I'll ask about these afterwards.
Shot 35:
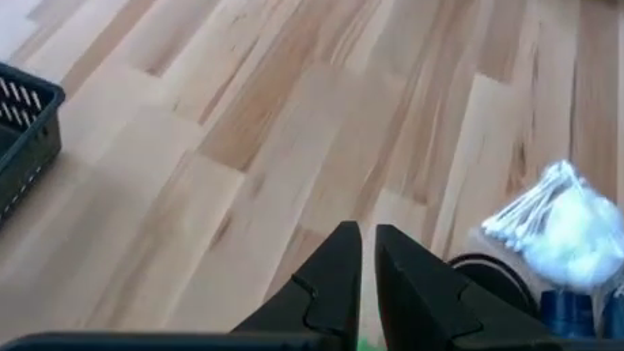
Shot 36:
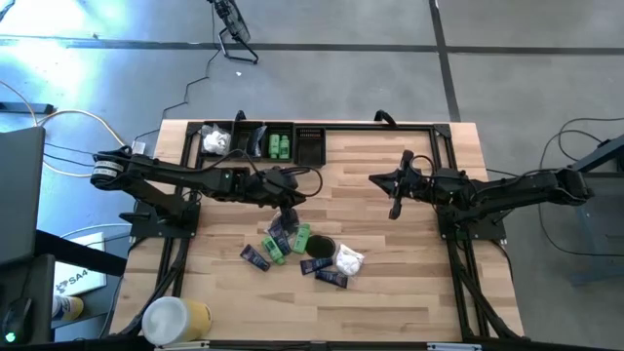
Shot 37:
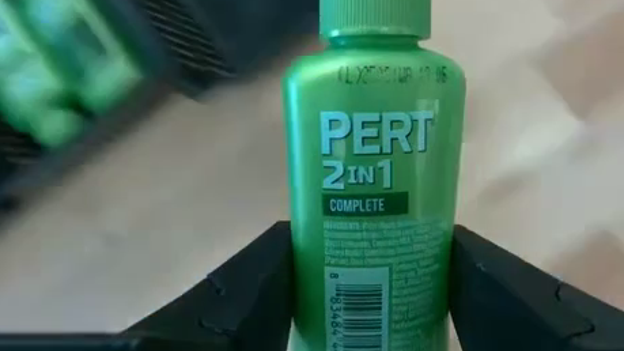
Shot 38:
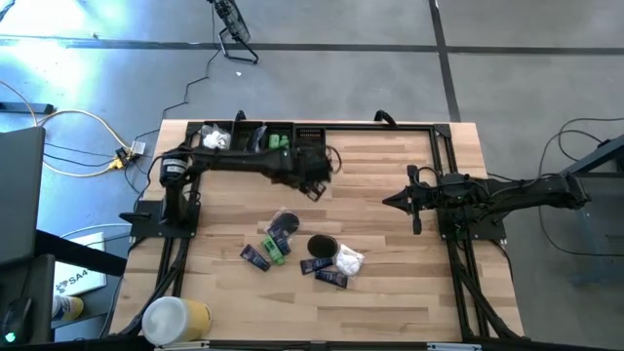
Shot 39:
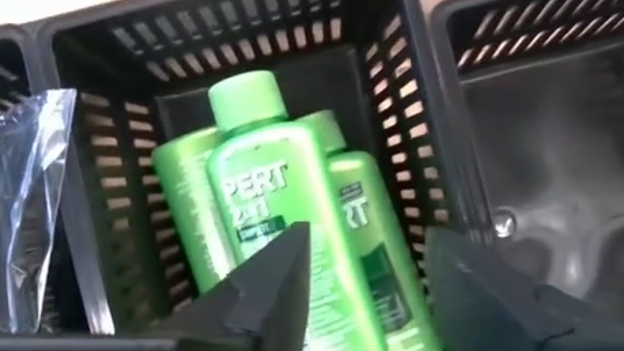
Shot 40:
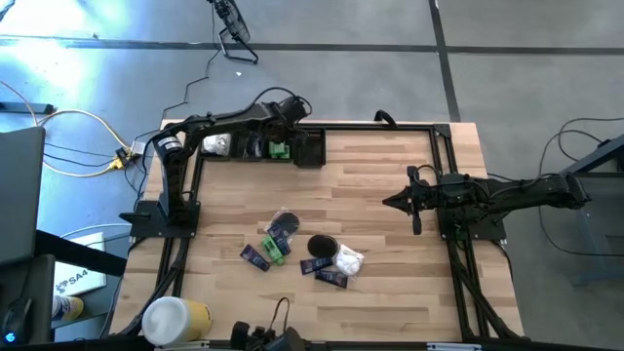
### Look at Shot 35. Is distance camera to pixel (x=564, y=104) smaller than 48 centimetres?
yes

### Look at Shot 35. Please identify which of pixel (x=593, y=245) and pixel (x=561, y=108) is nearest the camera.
pixel (x=593, y=245)

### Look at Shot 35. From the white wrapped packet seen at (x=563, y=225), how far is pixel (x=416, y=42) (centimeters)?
roughly 19.2 centimetres

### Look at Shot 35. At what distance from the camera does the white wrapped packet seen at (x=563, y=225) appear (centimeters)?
roughly 29.4 centimetres

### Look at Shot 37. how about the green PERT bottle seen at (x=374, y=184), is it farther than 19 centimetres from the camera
no

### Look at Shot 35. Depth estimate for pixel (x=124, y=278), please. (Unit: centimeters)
roughly 25.7 centimetres

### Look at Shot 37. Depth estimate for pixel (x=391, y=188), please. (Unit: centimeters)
roughly 8.0 centimetres

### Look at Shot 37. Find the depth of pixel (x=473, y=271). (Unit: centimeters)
roughly 8.3 centimetres

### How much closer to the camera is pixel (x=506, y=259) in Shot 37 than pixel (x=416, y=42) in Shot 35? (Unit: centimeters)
30.0 centimetres

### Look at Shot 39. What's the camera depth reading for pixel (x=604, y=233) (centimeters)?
roughly 17.3 centimetres

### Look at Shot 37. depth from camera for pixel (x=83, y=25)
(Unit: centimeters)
roughly 21.2 centimetres

